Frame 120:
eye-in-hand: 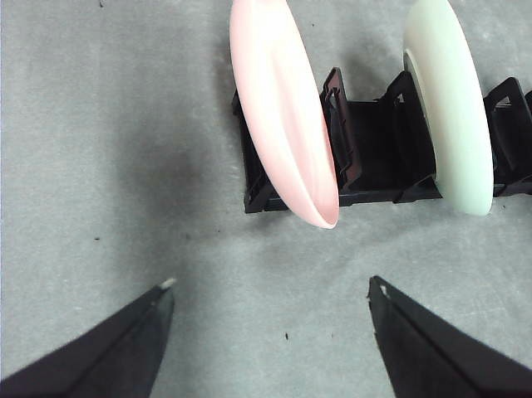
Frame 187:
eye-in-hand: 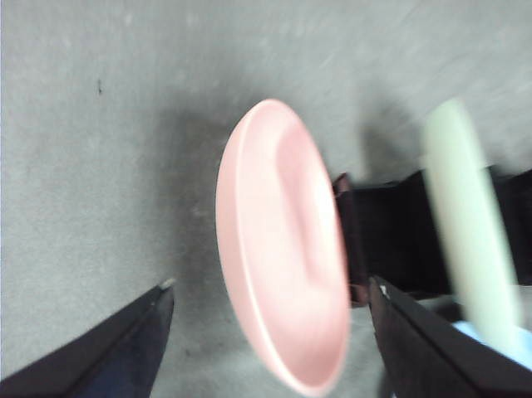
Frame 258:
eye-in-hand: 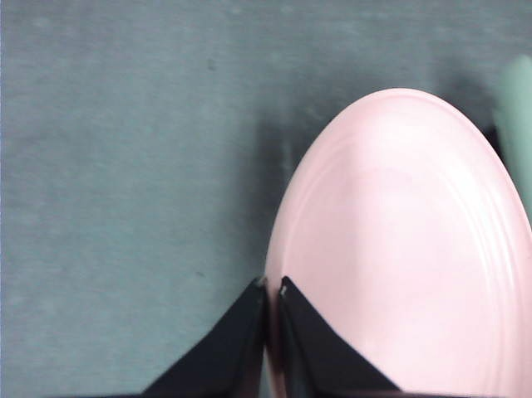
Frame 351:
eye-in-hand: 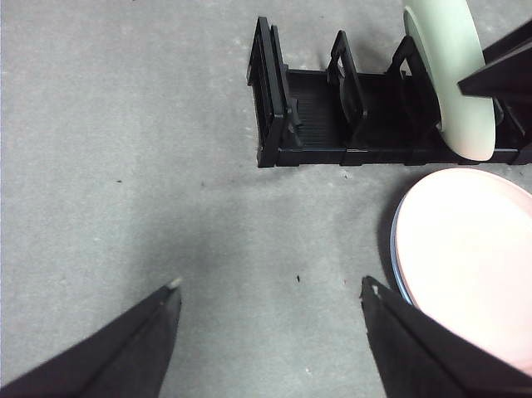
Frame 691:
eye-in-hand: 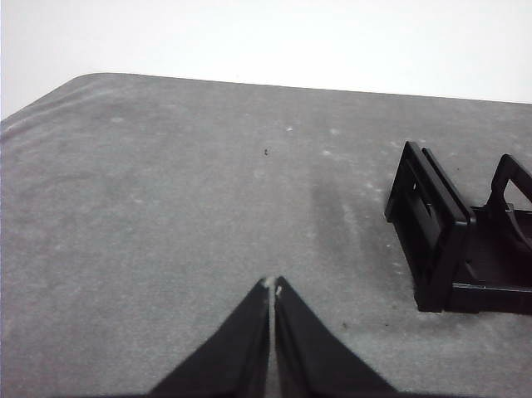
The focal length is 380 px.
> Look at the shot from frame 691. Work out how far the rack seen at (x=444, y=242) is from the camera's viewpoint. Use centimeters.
24.0
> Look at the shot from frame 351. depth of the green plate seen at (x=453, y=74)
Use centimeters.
29.0
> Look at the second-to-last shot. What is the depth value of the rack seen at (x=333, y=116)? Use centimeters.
41.5
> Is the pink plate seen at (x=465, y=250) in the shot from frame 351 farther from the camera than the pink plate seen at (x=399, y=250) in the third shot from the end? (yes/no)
Yes
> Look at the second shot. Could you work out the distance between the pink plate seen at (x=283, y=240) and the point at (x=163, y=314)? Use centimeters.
19.1
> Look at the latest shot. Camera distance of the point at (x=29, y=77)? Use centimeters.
70.2
